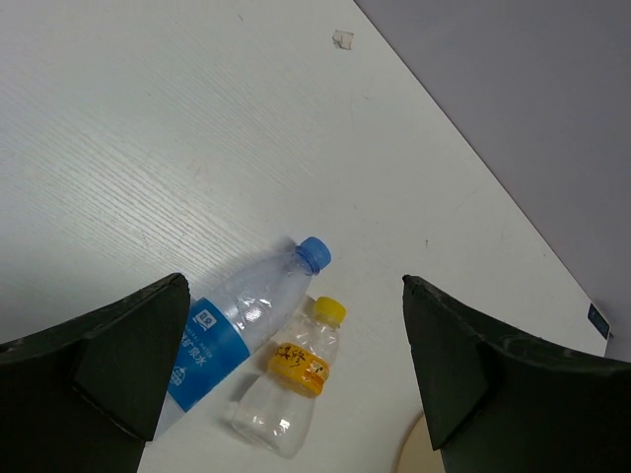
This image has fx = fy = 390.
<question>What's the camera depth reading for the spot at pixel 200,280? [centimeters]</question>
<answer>About 34.4 centimeters from the camera.</answer>
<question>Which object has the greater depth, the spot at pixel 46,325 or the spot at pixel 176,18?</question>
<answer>The spot at pixel 176,18 sits farther back.</answer>
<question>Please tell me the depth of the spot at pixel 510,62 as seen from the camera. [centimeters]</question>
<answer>The depth is 42.4 centimeters.</answer>
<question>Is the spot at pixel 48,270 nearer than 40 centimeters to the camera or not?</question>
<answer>Yes.</answer>
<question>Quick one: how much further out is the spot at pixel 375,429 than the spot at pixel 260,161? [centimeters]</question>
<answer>Roughly 7.3 centimeters.</answer>
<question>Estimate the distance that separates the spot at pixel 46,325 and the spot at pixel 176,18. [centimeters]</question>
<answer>27.4 centimeters or so.</answer>
